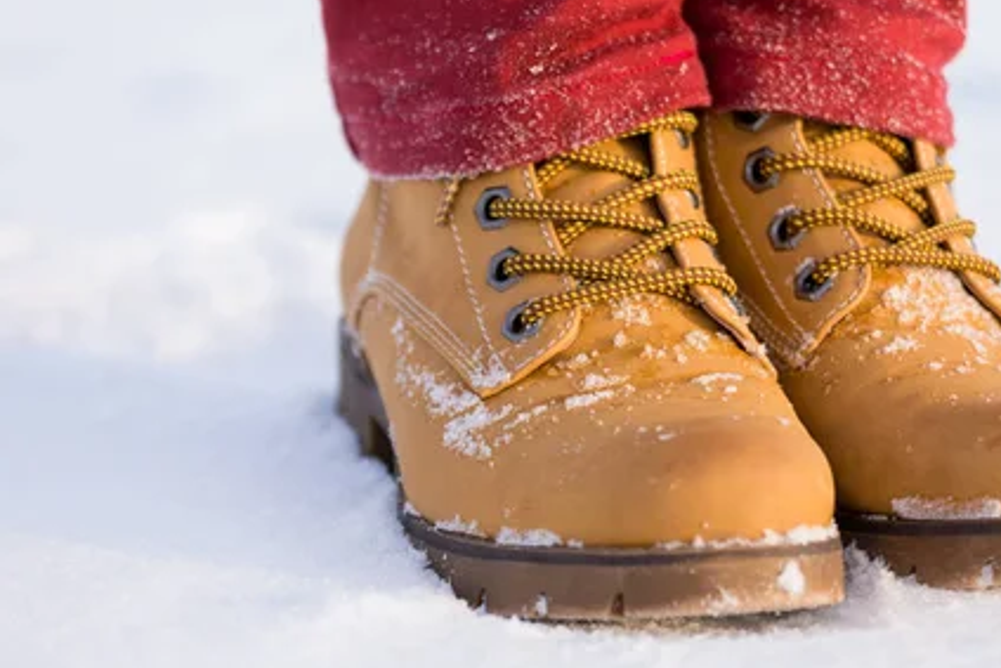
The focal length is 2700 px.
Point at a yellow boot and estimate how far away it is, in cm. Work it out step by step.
Pixel: (581, 393)
Opposite edges: (402, 185), (770, 610)
Apparent size = √((770 - 402)² + (610 - 185)²) = 562 px
Physical size ≈ 15.7 cm
Depth = focal length × physical size / apparent size = 2700 × 15.7 / 562 = 75.4 cm
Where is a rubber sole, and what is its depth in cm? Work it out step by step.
Pixel: (598, 565)
Opposite edges: (362, 452), (834, 603)
Apparent size = √((834 - 362)² + (603 - 452)²) = 496 px
Physical size ≈ 13.0 cm
Depth = focal length × physical size / apparent size = 2700 × 13.0 / 496 = 70.8 cm
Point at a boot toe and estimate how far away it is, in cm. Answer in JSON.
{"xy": [999, 459], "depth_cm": 73.8}
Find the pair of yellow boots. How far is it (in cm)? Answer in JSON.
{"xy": [709, 411], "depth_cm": 73.0}
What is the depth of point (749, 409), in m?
0.74
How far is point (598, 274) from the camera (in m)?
0.77
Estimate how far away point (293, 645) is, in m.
0.69
